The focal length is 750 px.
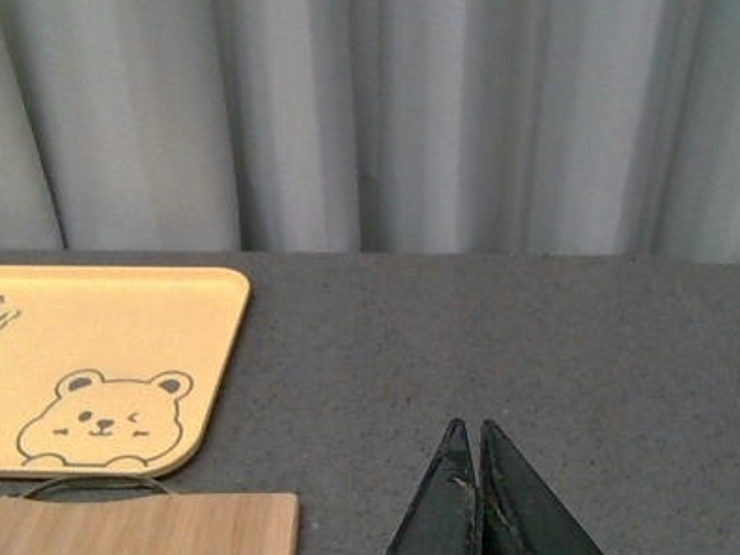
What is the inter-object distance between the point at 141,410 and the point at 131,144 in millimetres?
236

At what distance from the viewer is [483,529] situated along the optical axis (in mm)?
82

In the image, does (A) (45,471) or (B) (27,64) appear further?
(B) (27,64)

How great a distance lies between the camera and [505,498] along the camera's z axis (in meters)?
0.082

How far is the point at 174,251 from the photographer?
0.686 meters

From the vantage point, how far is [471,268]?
659 mm

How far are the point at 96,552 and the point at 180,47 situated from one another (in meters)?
0.376

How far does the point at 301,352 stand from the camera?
0.558m

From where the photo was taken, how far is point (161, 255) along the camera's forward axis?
2.234ft

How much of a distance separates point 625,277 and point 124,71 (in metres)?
0.446

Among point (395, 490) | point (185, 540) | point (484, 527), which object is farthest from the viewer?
point (395, 490)

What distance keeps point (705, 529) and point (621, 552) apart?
54 mm

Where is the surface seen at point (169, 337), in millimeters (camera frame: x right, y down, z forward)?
(-153, 45, 572)

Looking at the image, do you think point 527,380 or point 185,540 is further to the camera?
point 527,380

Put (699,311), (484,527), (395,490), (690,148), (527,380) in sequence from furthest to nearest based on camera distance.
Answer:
(690,148), (699,311), (527,380), (395,490), (484,527)

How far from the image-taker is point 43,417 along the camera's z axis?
1.631 ft

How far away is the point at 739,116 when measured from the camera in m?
0.617

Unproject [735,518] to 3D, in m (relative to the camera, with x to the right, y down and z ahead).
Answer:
(0.209, 0.138, 0.418)

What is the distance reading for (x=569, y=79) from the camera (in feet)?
2.024

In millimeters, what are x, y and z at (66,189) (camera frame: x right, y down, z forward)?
(-269, -78, 664)

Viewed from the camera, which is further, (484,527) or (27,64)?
(27,64)

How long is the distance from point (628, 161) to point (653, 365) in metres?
0.186

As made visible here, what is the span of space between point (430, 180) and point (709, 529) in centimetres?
36.5
